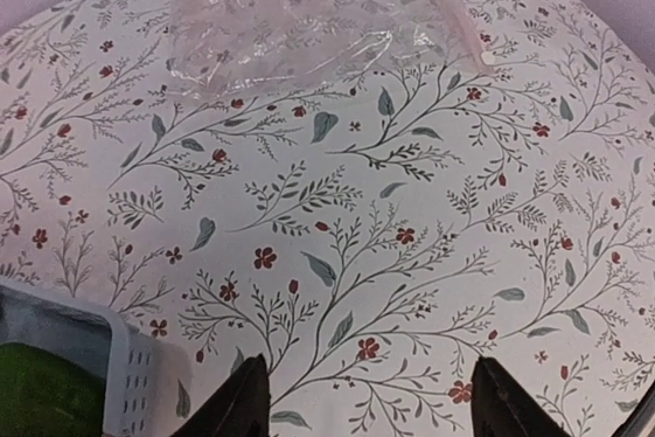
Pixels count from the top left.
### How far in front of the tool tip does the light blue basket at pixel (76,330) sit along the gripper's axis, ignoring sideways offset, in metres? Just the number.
0.087

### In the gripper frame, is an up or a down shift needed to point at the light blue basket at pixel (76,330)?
down

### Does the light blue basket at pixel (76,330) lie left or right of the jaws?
left

